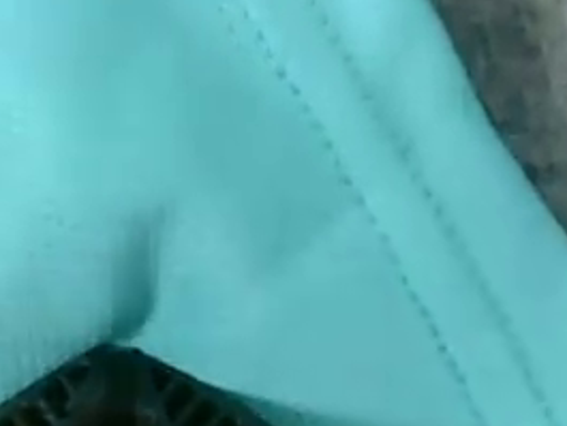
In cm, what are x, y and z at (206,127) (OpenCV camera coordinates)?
(-0.9, -1.0, 11.7)

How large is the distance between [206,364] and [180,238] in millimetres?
16

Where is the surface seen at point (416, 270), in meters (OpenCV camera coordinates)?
(0.015, 0.007, 0.115)

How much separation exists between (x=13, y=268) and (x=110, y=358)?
0.056ft

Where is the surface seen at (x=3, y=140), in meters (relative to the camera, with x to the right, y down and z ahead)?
(-0.035, -0.009, 0.120)

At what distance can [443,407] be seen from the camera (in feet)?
0.376

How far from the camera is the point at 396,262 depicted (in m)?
0.115

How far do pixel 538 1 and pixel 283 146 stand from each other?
0.034 metres

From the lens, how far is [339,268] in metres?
0.116

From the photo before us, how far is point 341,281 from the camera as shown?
4.58 inches

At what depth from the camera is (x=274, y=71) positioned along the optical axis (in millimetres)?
115

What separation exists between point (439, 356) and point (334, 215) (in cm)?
2.0

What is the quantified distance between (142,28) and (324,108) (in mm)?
24

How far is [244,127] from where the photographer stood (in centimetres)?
11.6

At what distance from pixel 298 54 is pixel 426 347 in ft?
0.122

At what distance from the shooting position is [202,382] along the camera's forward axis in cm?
11.9

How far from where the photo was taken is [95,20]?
0.117 meters

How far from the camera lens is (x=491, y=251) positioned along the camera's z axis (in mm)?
114
